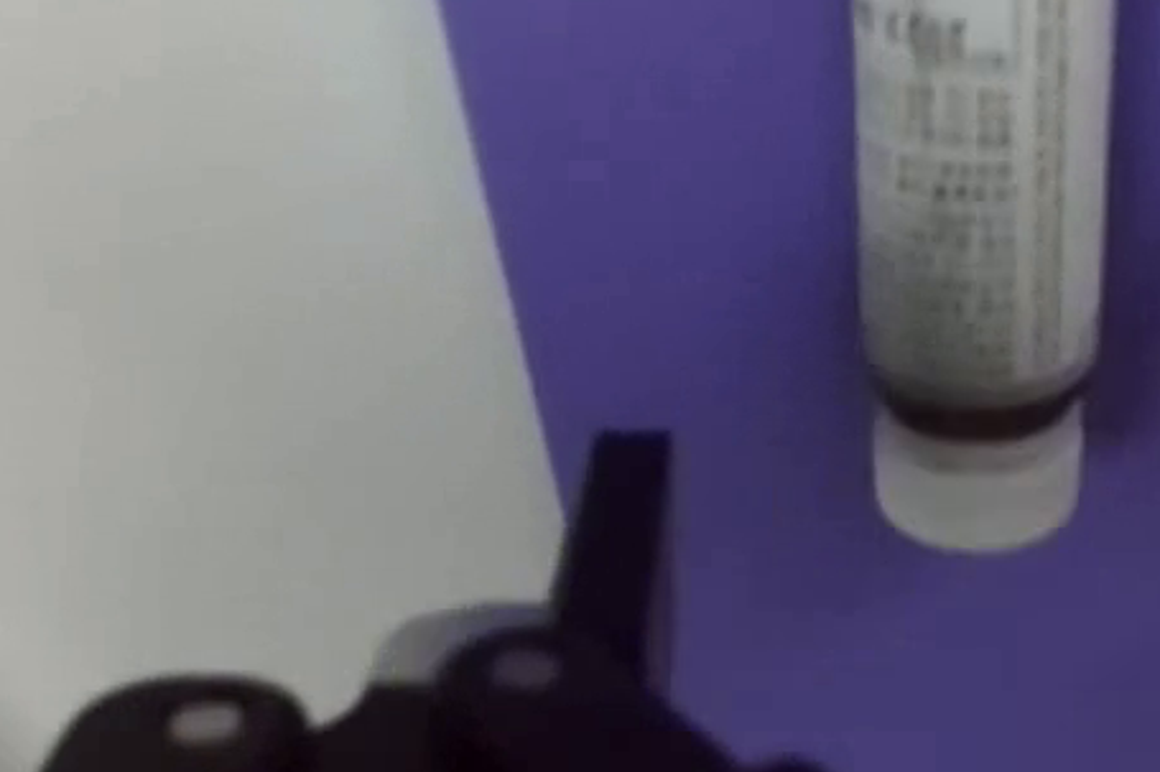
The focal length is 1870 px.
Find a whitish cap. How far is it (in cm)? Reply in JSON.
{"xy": [977, 490], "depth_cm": 19.4}
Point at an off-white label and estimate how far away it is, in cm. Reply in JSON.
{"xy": [954, 154], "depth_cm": 17.3}
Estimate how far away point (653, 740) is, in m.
0.110
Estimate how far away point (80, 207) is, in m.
0.218
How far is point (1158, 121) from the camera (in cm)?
19.1
